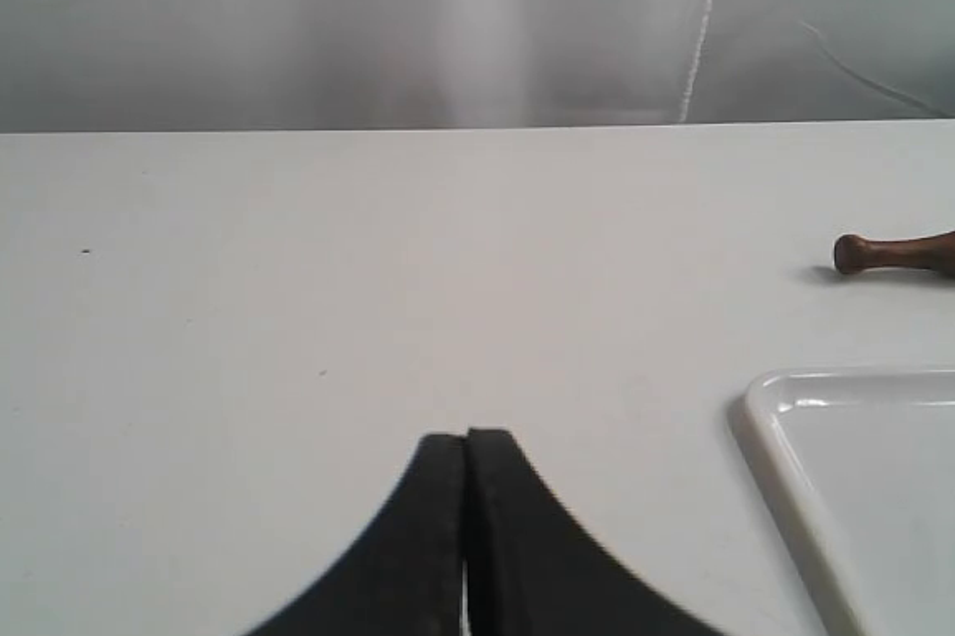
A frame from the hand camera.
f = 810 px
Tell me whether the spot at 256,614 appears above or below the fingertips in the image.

below

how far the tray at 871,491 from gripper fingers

approx. 287 millimetres

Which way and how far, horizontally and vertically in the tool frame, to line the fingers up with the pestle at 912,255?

257 millimetres right, then 64 millimetres down

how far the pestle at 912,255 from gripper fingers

approx. 435 millimetres

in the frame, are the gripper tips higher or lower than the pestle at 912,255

lower

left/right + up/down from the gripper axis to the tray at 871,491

172 millimetres right, then 121 millimetres down

